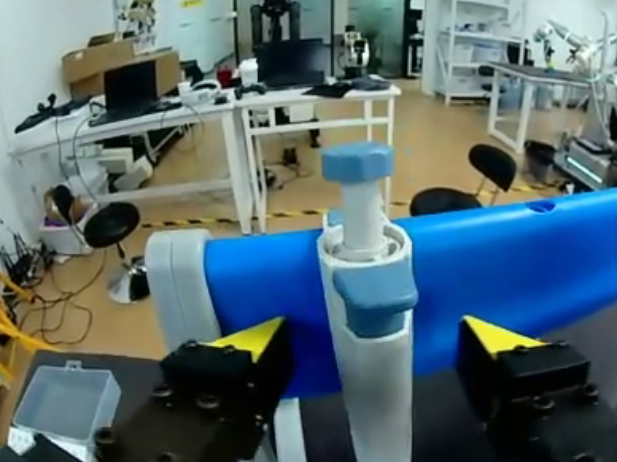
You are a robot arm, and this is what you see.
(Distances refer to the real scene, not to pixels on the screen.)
A straight line from point [525, 3] to point [116, 5] would be 5.35 m long.
From the lens, point [576, 181] is about 1.94 m away.
The depth at point [380, 89] is 1.51 m.
distance from point [380, 89] to point [207, 91] is roughly 0.84 m
The camera is separated from point [207, 91] by 1.43 m.
